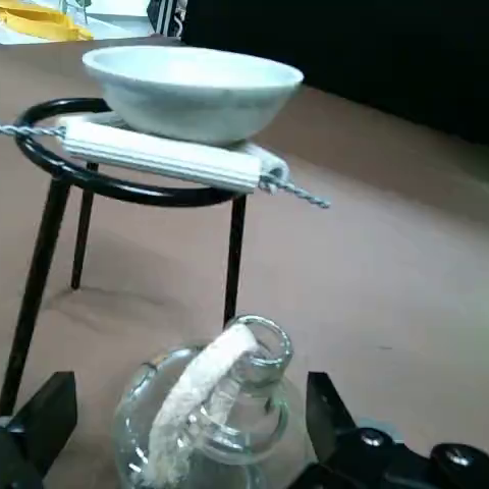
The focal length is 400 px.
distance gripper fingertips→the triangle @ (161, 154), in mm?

90 mm

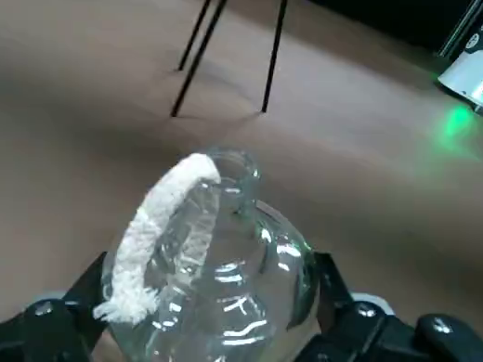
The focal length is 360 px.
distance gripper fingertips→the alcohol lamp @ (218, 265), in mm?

36 mm

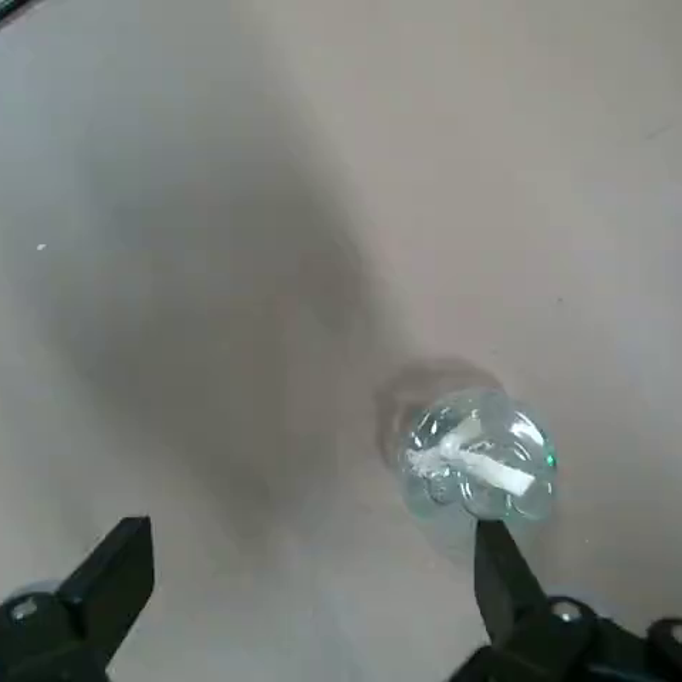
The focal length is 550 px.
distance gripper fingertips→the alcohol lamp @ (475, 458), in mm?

161 mm

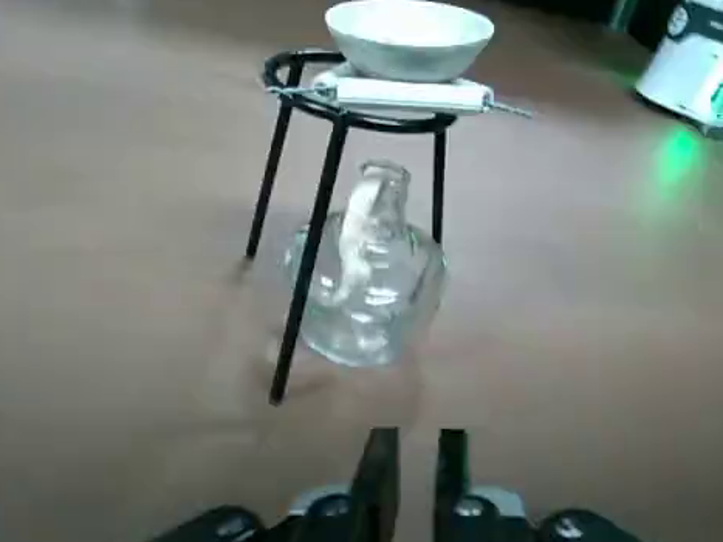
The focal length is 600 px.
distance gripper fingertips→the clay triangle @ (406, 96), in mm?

133 mm

